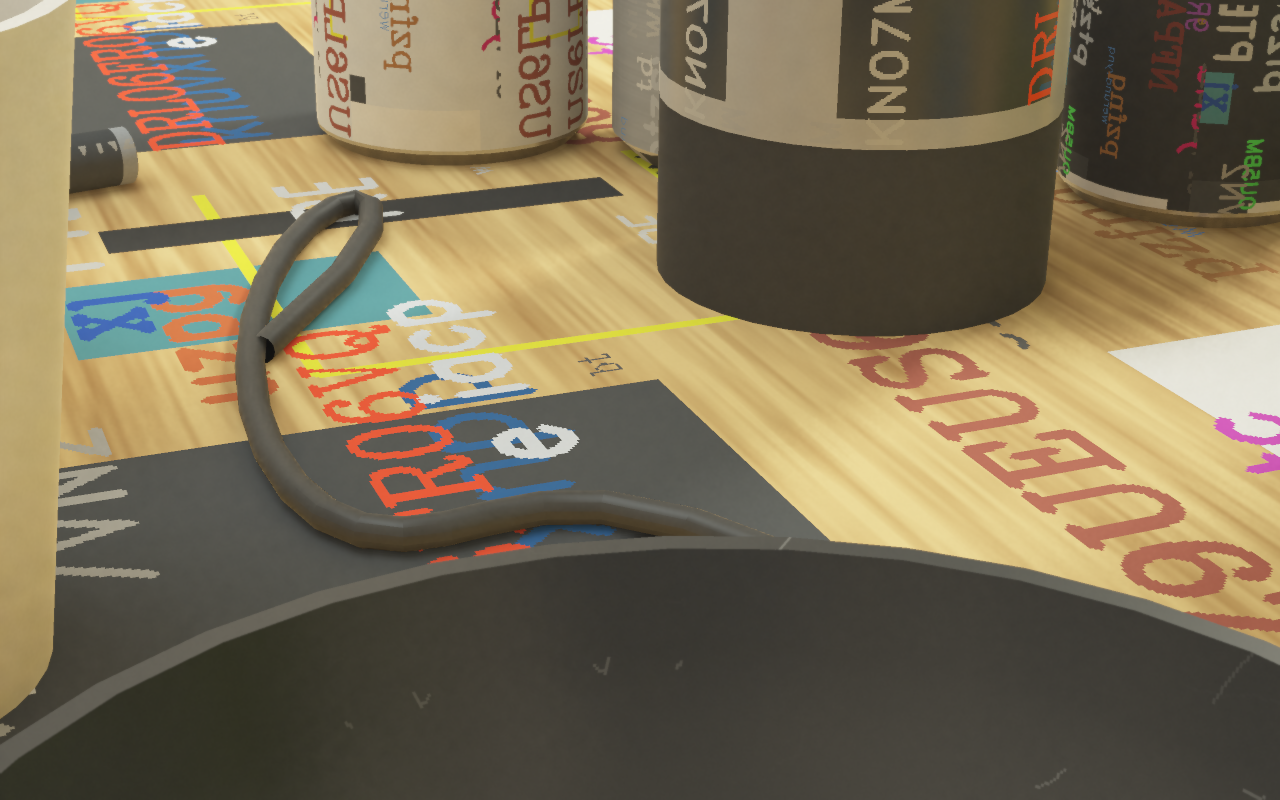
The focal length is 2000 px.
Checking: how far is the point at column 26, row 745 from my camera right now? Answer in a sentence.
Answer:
The range from the camera to the point at column 26, row 745 is 18.2 centimetres.
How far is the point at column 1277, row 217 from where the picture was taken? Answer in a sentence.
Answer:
The camera is separated from the point at column 1277, row 217 by 48.4 centimetres.
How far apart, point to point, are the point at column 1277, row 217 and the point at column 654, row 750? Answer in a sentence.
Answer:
The distance from the point at column 1277, row 217 to the point at column 654, row 750 is 31.6 centimetres.
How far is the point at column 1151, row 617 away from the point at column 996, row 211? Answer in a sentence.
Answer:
The point at column 996, row 211 lies at a distance from the point at column 1151, row 617 of about 21.7 centimetres.
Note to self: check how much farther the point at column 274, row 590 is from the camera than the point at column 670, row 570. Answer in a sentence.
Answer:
Along the optical axis, the point at column 274, row 590 is offset behind the point at column 670, row 570 by 9.4 centimetres.
